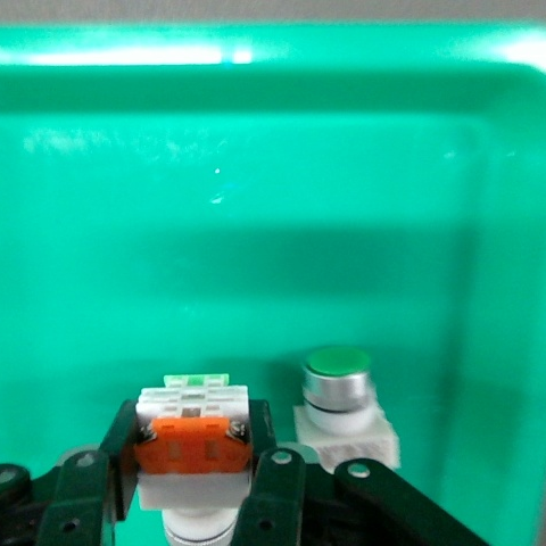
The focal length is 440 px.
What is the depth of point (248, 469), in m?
0.140
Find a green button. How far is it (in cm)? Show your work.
Position in the image: (332, 361)
Opposite edges: (306, 361), (370, 361)
Apparent size = 370 - 306 = 64 px
Actual size ≈ 2.5 cm
Distance from the camera = focal length × actual size / apparent size = 440 × 2.5 / 64 = 17.2 cm
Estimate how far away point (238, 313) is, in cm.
18.9
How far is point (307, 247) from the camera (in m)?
0.181
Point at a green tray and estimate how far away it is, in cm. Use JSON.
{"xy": [102, 209], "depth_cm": 18.0}
